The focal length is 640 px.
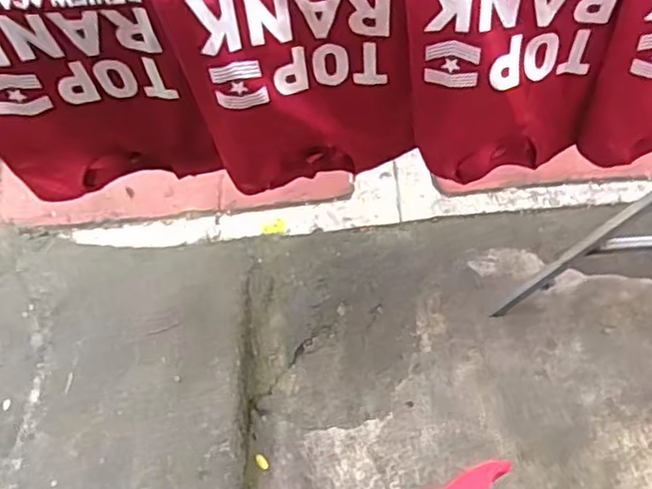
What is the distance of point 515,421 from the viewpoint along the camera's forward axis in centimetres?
115.5

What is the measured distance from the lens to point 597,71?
2.659 feet

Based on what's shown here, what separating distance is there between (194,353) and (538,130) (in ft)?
2.428

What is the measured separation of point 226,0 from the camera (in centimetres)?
73.8

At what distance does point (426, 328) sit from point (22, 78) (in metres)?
0.785

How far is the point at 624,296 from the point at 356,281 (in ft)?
1.745

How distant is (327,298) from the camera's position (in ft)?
4.249

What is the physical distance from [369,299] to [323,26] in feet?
2.085

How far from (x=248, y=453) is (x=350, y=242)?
1.508ft

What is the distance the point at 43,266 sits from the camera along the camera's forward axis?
1408 mm

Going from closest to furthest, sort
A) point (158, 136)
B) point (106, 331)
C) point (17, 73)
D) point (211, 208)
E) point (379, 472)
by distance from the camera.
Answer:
point (17, 73)
point (158, 136)
point (379, 472)
point (106, 331)
point (211, 208)

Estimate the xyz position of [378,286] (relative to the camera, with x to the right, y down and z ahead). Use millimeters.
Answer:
(109, 86, 1291)

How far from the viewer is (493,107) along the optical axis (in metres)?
0.827

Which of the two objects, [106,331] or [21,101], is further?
[106,331]

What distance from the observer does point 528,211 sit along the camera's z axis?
52.32 inches

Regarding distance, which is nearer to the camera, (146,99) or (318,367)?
(146,99)

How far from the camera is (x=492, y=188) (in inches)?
53.26

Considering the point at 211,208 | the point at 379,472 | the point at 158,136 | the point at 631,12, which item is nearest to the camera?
the point at 631,12

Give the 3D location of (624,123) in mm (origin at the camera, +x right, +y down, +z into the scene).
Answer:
(419, -170, 864)

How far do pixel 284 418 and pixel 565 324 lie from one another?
1.854 ft

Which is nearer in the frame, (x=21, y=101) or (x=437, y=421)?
(x=21, y=101)

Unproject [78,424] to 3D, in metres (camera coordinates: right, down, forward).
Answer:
(-0.431, 0.318, 1.188)

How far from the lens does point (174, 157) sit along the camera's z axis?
0.968 metres
